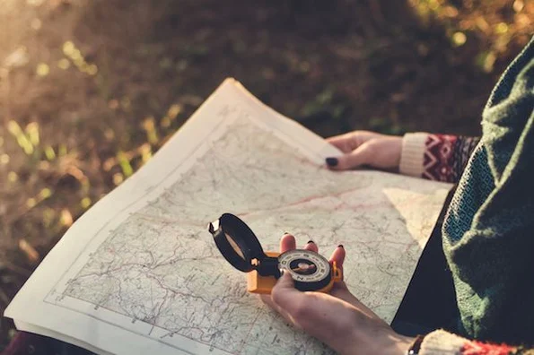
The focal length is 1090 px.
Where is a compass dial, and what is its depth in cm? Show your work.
Position in the image: (305, 266)
Opposite edges: (278, 256), (330, 274)
Apparent span = √((330 − 278)² + (274 − 256)²) = 55 px
Actual span ≈ 5.9 cm
Depth = focal length × actual span / apparent span = 1090 × 5.9 / 55 = 116.9 cm
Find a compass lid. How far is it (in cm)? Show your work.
Position in the image: (237, 242)
Opposite edges: (218, 219), (256, 268)
Apparent span = √((256 − 218)² + (268 − 219)²) = 62 px
Actual span ≈ 6.7 cm
Depth = focal length × actual span / apparent span = 1090 × 6.7 / 62 = 117.8 cm
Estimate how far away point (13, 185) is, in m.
1.745
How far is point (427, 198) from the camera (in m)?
1.359
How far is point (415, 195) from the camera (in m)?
1.367
